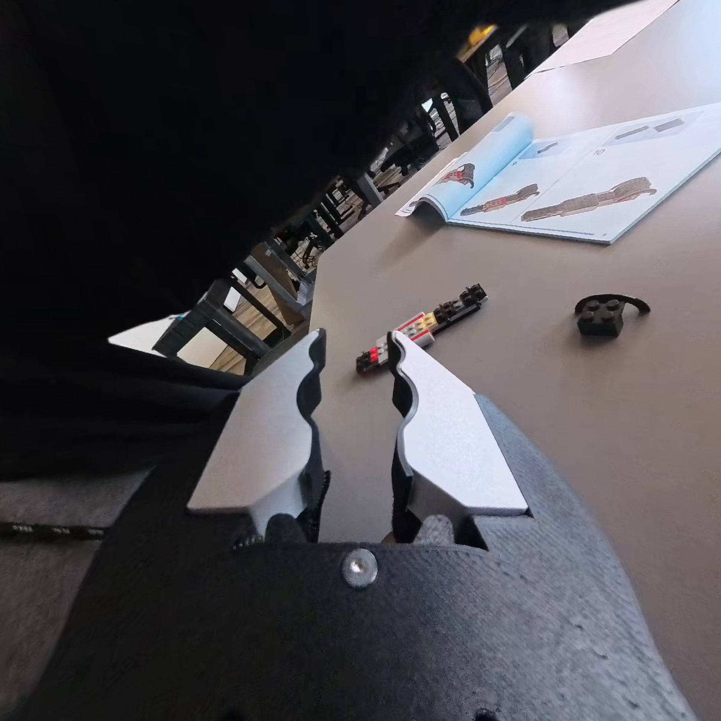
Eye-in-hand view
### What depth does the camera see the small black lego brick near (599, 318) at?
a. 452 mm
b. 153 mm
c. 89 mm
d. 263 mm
b.

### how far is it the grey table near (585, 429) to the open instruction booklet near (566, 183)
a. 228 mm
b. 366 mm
a.

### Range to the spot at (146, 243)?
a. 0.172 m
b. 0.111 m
b.

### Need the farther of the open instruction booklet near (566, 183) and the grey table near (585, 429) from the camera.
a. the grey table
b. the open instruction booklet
b.

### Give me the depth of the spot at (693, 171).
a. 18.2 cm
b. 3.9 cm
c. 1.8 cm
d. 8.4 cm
a.

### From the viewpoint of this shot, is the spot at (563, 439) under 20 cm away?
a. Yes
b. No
a.

